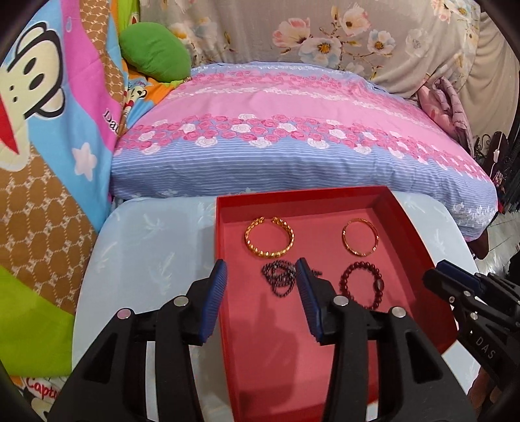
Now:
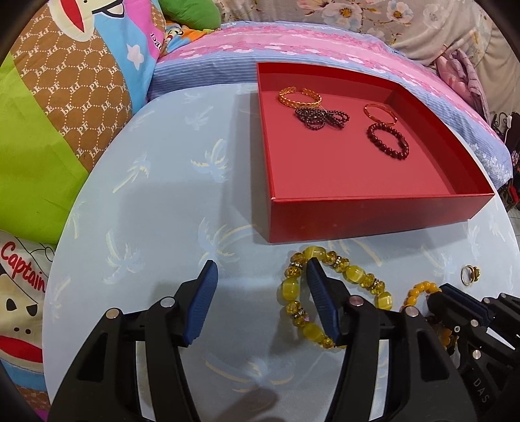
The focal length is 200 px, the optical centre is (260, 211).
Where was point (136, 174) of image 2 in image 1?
hidden
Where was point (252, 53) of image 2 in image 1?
[215, 148]
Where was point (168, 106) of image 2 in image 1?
[129, 239]
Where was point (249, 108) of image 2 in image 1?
[213, 260]
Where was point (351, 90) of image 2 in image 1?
[330, 206]
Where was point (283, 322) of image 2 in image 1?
out of view
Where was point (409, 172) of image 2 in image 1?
hidden
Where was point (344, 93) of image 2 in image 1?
[321, 211]
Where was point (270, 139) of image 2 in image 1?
[236, 319]
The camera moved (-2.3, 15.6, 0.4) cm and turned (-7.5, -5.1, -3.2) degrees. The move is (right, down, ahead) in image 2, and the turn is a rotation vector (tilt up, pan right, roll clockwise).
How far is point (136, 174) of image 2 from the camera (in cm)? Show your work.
Match in image 1: hidden, so can't triangulate
Depth ≈ 17.1 cm
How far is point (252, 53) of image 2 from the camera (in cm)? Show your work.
Match in image 1: (215, 148)
Lens distortion: too large to triangulate
Depth ≈ 29.4 cm
